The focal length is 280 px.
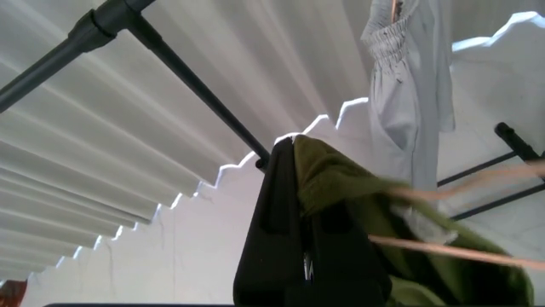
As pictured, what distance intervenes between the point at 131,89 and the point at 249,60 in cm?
47.0

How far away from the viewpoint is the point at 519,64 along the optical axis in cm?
115.6

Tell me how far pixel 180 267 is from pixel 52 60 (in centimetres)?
137.3

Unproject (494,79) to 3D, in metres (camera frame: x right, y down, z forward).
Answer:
(0.967, -0.327, 1.172)

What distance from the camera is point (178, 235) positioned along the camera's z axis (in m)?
1.600

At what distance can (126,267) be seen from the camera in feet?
5.509

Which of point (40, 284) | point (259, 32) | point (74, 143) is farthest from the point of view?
point (40, 284)

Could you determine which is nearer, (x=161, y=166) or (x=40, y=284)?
(x=161, y=166)

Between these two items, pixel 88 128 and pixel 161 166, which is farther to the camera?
pixel 161 166

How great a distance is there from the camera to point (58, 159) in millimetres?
1239

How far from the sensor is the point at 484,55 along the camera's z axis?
125.1 centimetres

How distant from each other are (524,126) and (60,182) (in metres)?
2.048

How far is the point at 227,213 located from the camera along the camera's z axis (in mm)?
1502

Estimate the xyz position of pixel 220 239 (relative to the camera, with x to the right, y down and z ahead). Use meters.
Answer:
(-0.261, 0.439, 1.448)

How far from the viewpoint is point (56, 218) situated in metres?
1.560

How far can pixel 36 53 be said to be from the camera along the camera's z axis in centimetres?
87.5

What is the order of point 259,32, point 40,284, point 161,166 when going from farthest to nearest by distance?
point 40,284
point 161,166
point 259,32

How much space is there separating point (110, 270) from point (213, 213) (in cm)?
81.5

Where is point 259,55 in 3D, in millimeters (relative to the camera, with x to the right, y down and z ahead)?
(-41, -390, 1076)

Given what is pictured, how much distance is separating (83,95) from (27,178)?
23.66 inches

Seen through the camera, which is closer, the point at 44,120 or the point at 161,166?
the point at 44,120

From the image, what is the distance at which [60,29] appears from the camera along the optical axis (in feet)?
2.752

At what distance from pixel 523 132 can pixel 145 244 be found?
1.955 metres
